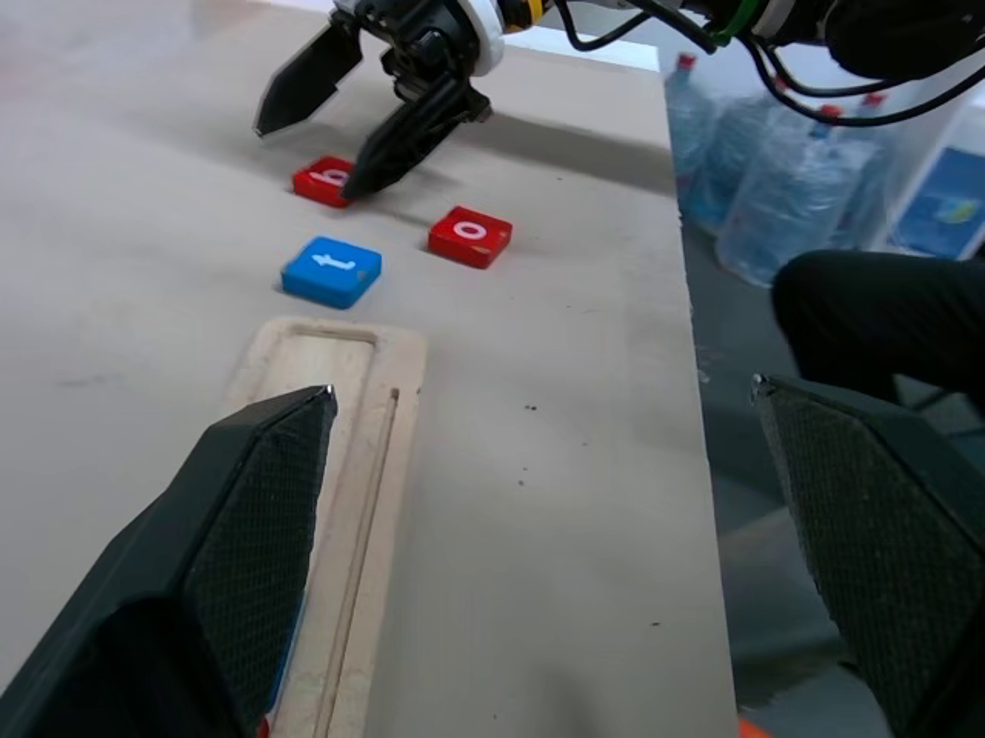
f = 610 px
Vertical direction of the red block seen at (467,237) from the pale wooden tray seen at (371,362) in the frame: up
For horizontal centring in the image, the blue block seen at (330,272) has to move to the right.
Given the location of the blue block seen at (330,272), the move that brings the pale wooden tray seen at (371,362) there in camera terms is 2.0 cm left, 3.4 cm up and 2.1 cm forward.
